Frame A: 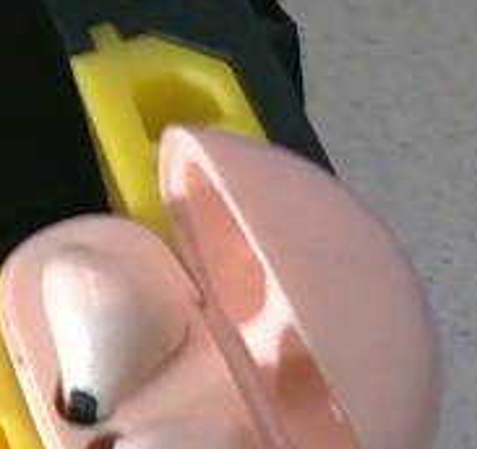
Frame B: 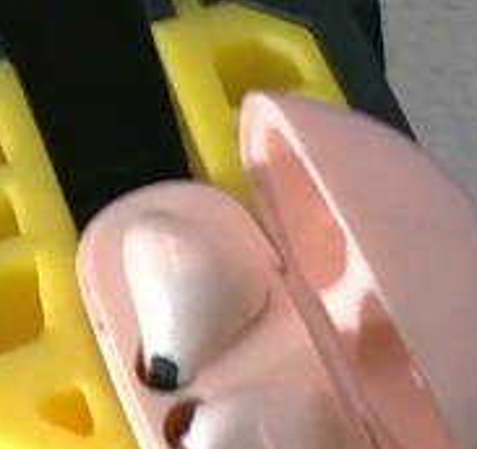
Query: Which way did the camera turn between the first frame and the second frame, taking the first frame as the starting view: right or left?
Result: Left.
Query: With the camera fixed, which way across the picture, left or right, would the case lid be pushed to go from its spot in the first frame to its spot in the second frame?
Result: Right.
